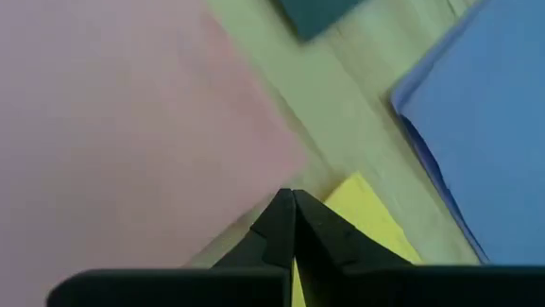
The camera sees the spot at (244, 162) at a depth of 135 mm.
The range from the camera to the spot at (319, 280) is 74 mm.
Between the spot at (6, 267) and the spot at (443, 119), the nearer to the camera turns out to be the spot at (6, 267).
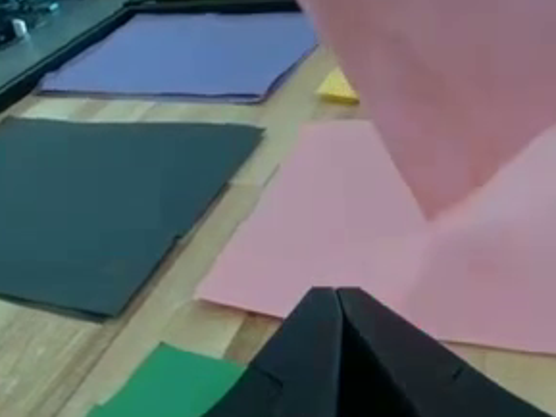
The camera sees the spot at (299, 410) at a depth of 64 mm.
The range from the camera to the spot at (97, 95) is 690 mm.
Between the spot at (285, 344) and the spot at (416, 304), the nearer to the camera turns out to be the spot at (285, 344).
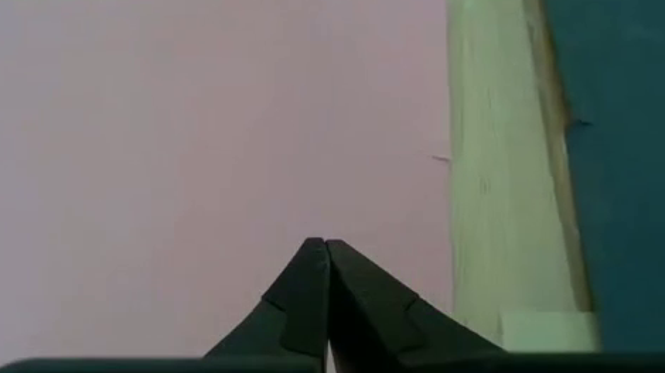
The camera sees the spot at (164, 78) at a depth of 202 mm.
The range from the camera to the spot at (156, 198) is 181 mm.
Between the spot at (87, 64) and the spot at (549, 295), the nearer to the camera turns out to be the spot at (549, 295).
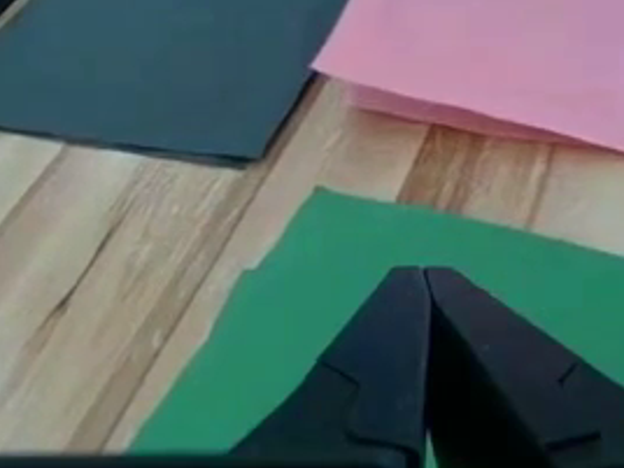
The camera sees the spot at (145, 436) at a depth of 293 mm.
The range from the camera to the spot at (585, 285) is 259 mm.
Between the spot at (180, 443) and the spot at (296, 420), the nearer to the camera turns out to be the spot at (296, 420).
